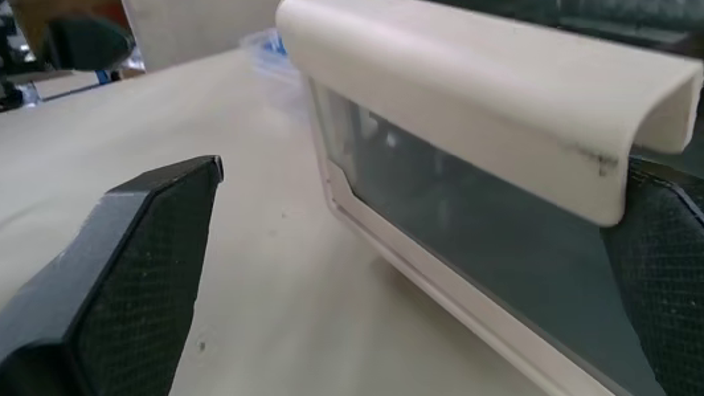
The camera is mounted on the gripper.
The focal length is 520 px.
What's the handle at (481,89)'s width?
(A) 0.08 metres
(B) 0.04 metres
(C) 0.05 metres

B

In this picture, how far from the camera is the handle at (481,89)?
(A) 0.18 metres
(B) 0.10 metres
(C) 0.06 metres

B

